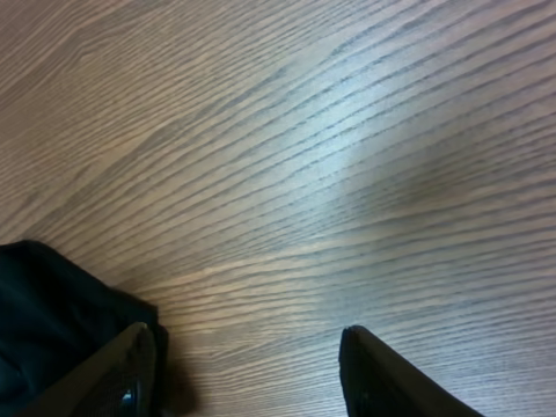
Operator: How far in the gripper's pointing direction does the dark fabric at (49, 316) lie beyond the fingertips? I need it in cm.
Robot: 19.3 centimetres
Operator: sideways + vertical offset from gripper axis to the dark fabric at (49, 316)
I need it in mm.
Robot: Left 179 millimetres / down 160 millimetres
